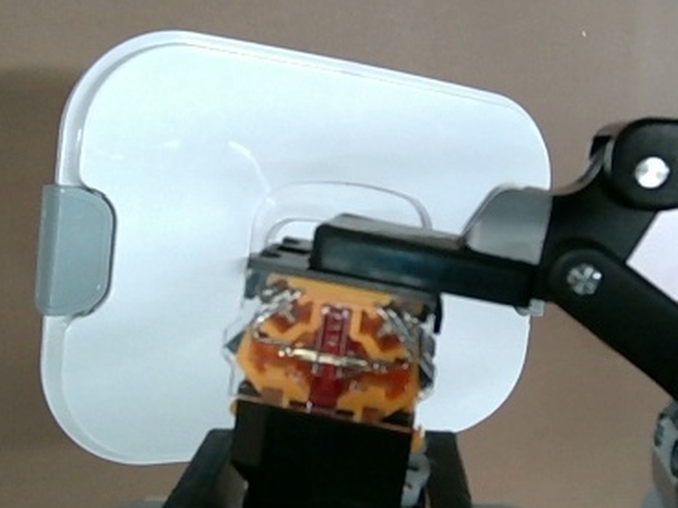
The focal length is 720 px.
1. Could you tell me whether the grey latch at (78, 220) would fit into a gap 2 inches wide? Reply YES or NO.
YES
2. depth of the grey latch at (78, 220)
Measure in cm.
35.6 centimeters
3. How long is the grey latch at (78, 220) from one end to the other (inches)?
2.5 inches
